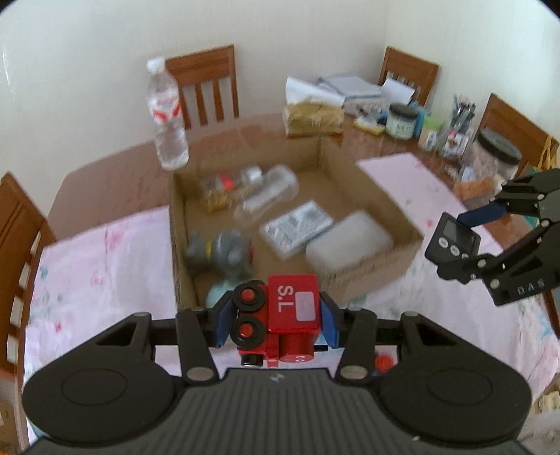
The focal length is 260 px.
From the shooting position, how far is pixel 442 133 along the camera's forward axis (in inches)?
18.79

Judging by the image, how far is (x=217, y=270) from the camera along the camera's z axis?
27.6 centimetres

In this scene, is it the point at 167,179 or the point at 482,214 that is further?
the point at 167,179

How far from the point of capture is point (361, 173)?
1.089 feet

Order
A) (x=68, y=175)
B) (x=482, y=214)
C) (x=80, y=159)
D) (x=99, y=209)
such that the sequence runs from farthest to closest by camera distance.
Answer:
1. (x=80, y=159)
2. (x=68, y=175)
3. (x=99, y=209)
4. (x=482, y=214)

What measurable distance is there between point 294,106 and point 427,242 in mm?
396

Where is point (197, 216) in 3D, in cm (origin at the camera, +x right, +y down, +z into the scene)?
(-11.5, -2.8, 36.4)

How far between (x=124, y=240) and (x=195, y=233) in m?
0.157

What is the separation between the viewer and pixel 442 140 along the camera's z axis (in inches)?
19.01

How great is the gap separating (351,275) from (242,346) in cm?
13.7

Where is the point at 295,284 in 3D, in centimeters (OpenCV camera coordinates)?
(1.0, 2.7, 14.0)

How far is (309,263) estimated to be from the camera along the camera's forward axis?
0.285m

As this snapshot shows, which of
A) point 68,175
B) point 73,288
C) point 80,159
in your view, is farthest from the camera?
point 80,159

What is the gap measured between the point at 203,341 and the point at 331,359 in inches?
8.07

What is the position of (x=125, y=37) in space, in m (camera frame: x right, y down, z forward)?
(-0.650, -0.847, 0.727)

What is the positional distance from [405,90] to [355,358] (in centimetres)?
145.9

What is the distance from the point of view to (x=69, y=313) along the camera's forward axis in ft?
0.860

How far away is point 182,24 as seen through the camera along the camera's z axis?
797 mm

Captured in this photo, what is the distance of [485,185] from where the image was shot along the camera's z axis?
0.354 m

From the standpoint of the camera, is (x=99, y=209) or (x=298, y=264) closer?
(x=298, y=264)

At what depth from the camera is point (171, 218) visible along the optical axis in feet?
0.925

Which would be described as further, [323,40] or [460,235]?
[323,40]

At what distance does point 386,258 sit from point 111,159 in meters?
0.633
